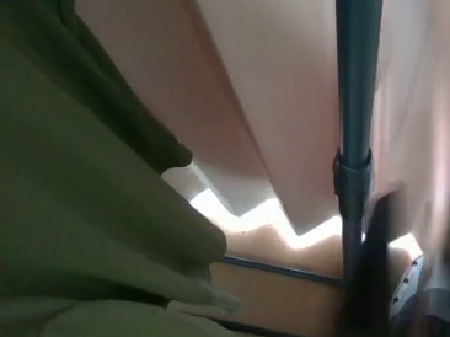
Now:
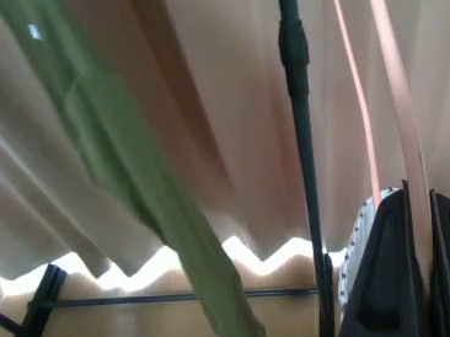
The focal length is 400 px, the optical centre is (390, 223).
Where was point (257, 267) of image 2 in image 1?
[293, 240]
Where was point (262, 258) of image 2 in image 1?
[298, 233]
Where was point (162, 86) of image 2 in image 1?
[210, 71]
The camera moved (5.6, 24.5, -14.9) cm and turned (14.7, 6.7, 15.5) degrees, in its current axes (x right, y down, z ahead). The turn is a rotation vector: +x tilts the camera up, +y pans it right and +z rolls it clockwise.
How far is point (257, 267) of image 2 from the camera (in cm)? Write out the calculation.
In image 1: (293, 240)
Lens distortion: small
Corrected for the turn = (293, 240) rotated by (-14.7, -6.7, -15.5) degrees = (259, 383)
Shift in y = 383 - 267 = 116 px
Pixels from centre = 383 - 223 = 160 px
Depth = (focal length × move down - pixels from centre × move ahead) / shift = (400 × 24.5 - 160 × (-14.9)) / 116 = (9800 - (-2384)) / 116 = 12184 / 116 = 105.0 cm
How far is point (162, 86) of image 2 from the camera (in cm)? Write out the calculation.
In image 1: (210, 71)
Lens distortion: small
Corrected for the turn = (210, 71) rotated by (-14.7, -6.7, -15.5) degrees = (139, 233)
Shift in y = 233 - 86 = 147 px
Pixels from centre = 233 - 223 = 10 px
Depth = (focal length × move down - pixels from centre × move ahead) / shift = (400 × 24.5 - 10 × (-14.9)) / 147 = (9800 - (-149)) / 147 = 9949 / 147 = 67.7 cm
